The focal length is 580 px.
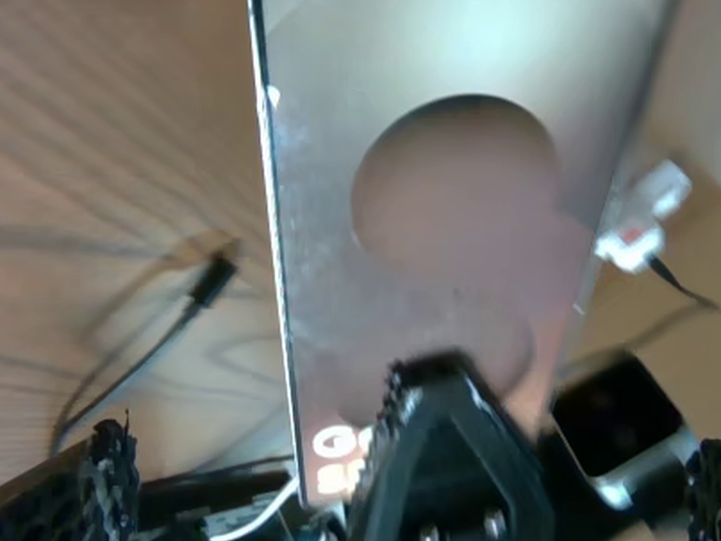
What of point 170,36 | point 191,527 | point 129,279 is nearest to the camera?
point 170,36

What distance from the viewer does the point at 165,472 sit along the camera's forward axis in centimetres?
46.2

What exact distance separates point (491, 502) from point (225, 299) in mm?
177

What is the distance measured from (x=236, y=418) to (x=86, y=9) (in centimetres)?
35.0

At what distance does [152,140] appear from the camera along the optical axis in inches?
7.74

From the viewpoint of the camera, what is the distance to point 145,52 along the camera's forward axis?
169 millimetres

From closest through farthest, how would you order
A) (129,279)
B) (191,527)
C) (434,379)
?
(434,379), (129,279), (191,527)

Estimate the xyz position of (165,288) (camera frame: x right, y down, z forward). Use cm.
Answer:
(-8.5, 0.8, 26.7)

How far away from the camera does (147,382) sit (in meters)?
0.331

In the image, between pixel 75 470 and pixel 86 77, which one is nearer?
pixel 75 470

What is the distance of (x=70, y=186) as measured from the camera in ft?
0.640

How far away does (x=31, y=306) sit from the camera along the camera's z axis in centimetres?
23.0

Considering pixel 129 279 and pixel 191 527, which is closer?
pixel 129 279

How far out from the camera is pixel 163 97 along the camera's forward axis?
0.606 feet

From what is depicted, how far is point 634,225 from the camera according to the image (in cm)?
52.7

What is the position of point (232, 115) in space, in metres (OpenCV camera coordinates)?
(-0.043, -0.053, 0.205)

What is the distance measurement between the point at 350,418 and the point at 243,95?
0.113 m

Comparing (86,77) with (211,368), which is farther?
(211,368)

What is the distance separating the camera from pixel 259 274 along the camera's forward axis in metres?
0.302

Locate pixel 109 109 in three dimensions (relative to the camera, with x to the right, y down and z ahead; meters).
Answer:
(-0.073, -0.047, 0.179)

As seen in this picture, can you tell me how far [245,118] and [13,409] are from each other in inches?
7.03

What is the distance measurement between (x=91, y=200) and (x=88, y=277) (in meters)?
0.043

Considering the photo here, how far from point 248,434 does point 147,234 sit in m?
0.309
